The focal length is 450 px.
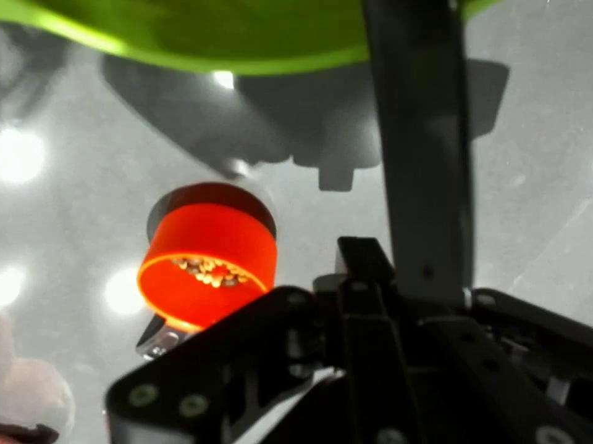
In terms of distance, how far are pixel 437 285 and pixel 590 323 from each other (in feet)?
0.688

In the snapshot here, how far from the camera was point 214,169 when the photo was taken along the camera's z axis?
0.210 m

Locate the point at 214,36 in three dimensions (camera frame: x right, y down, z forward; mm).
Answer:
(-20, -46, 111)

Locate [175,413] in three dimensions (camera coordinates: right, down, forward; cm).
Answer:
(-2.2, 3.5, 8.2)

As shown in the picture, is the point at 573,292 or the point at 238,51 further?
the point at 573,292

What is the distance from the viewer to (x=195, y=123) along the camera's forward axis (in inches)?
7.75

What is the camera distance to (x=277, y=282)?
0.250 metres

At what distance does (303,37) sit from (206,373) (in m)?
0.080

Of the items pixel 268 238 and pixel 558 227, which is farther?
pixel 558 227

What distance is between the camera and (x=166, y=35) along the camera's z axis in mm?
106

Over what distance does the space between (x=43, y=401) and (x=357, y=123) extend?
278 mm

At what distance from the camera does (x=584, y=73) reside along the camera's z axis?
19.3 cm

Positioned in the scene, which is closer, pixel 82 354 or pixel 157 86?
pixel 157 86

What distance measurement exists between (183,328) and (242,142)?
99 millimetres

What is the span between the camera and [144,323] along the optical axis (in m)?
0.263

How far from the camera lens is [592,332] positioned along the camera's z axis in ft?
0.362

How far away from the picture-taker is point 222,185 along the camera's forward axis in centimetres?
21.4

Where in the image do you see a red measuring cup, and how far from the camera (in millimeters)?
(223, 231), 191 millimeters
